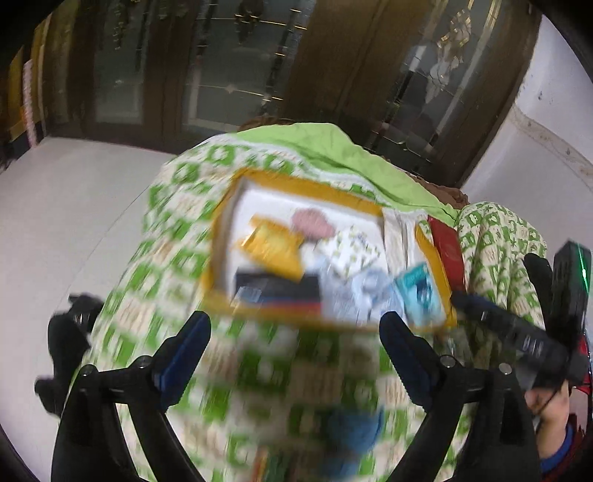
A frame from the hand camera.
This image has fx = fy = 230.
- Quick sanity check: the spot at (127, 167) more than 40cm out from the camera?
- Yes
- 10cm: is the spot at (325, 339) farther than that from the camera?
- Yes
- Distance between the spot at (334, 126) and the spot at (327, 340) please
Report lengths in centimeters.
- 43.8cm
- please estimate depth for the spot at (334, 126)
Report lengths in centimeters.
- 45.0cm
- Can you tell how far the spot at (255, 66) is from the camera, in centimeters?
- 74.8cm
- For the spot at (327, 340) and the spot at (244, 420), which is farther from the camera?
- The spot at (327, 340)
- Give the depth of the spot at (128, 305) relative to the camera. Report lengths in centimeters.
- 17.7cm
